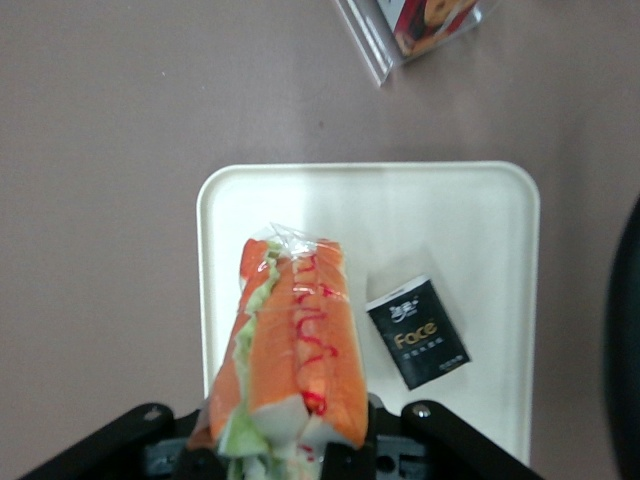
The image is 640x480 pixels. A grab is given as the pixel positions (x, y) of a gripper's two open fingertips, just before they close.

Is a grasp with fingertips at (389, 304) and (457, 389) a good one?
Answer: No

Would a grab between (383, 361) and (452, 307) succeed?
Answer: Yes

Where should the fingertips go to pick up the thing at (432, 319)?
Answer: [[372, 348], [456, 306]]

